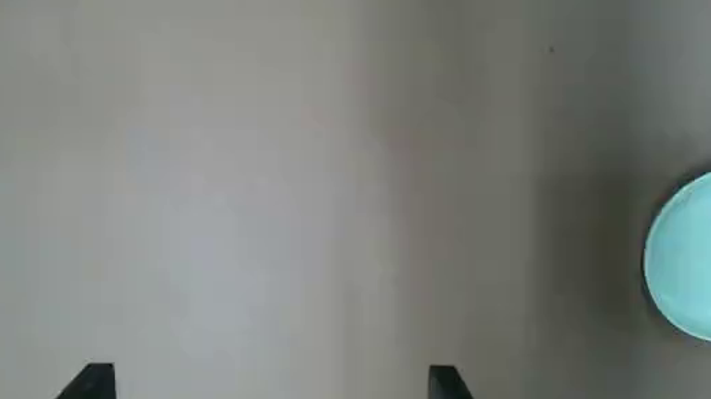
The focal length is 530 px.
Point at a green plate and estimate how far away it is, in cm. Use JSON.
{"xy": [696, 256], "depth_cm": 60.0}
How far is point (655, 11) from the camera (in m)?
0.564
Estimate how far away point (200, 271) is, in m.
0.619
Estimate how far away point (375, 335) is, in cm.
62.6
